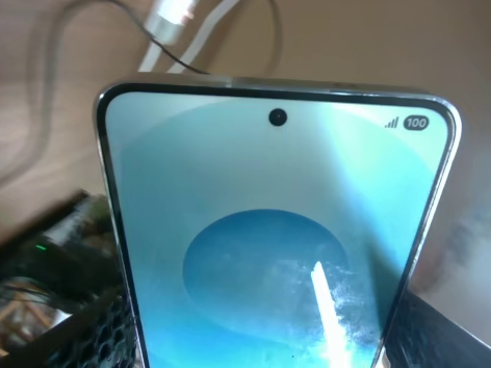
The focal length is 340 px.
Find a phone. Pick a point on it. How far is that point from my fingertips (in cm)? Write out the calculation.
Where the fingertips would meet: at (260, 301), depth ≈ 9.5 cm
Phone: at (276, 176), depth ≈ 7.2 cm
Ahead = object depth − fingertip depth = 7.2 − 9.5 = -2.3 cm
Right of the fingertips ≈ 0.4 cm
Down from the fingertips ≈ -3.5 cm
Straight-line distance = √(ahead² + right² + down²) = √((-2.3)² + 0.4² + (-3.5)²) = 4.2 cm
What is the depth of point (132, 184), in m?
0.073
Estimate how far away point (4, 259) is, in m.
0.452
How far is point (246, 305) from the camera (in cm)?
8.7
